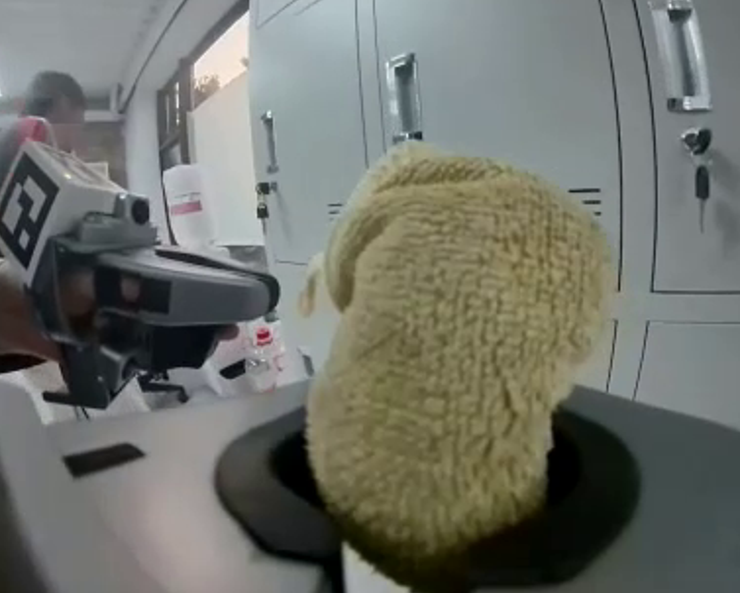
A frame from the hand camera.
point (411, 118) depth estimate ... 12in
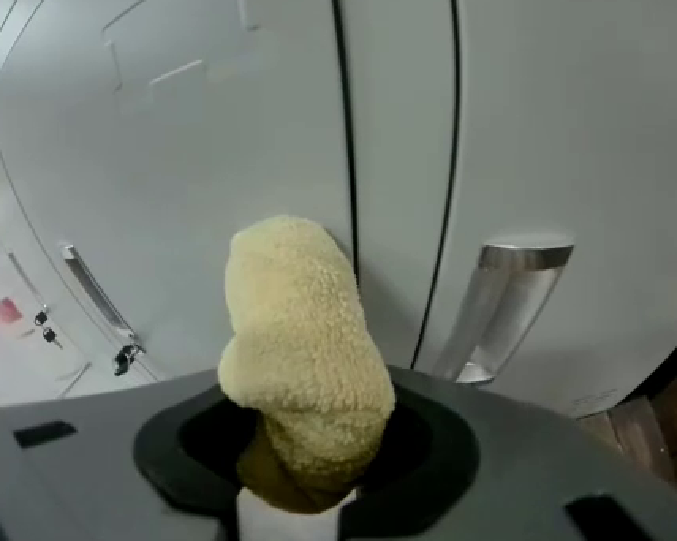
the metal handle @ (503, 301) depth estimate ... 4in
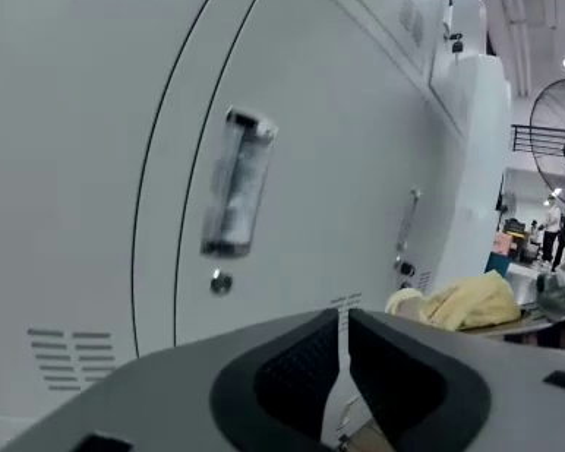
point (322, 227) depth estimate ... 9in
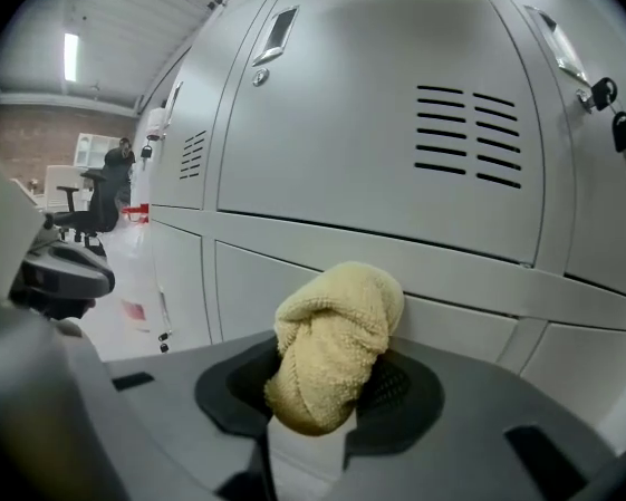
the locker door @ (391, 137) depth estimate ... 3in
